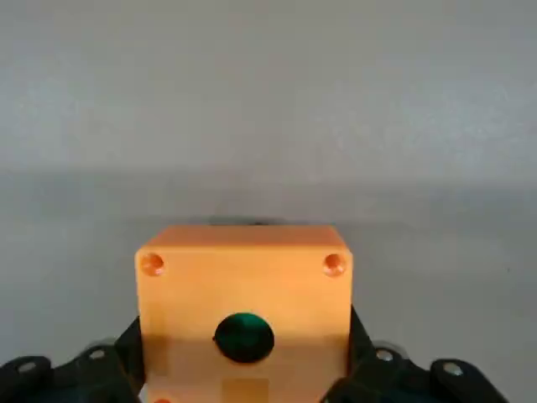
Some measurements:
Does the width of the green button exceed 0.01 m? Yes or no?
yes
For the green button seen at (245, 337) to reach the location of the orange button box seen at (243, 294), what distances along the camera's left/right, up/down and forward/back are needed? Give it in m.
0.000 left / 0.017 up / 0.003 back
